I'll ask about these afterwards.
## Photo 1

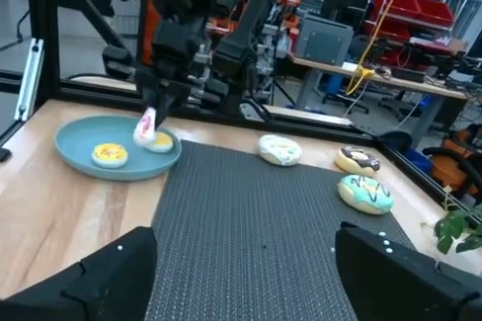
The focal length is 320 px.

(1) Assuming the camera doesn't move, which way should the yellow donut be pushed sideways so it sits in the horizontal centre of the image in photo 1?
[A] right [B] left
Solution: [A] right
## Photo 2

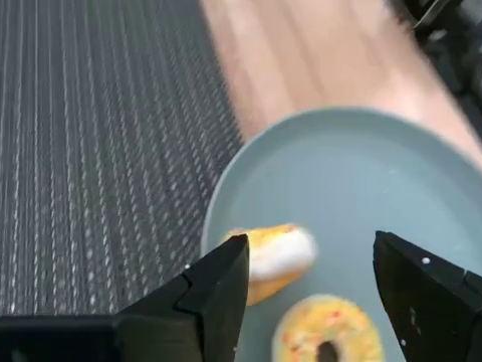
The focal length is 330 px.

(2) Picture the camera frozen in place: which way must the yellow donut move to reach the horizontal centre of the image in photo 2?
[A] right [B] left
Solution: [B] left
